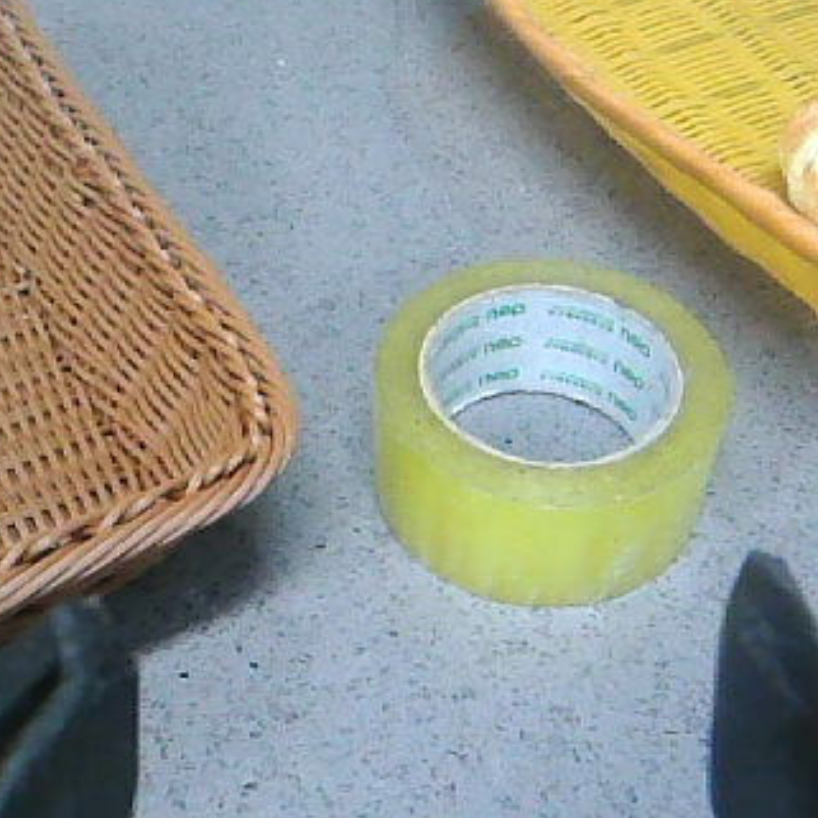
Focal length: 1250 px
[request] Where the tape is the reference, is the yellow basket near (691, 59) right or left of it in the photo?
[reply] right
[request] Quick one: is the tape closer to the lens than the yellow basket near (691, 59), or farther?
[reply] closer
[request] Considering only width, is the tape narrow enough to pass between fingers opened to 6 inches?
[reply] yes
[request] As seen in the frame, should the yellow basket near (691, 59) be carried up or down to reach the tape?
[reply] down
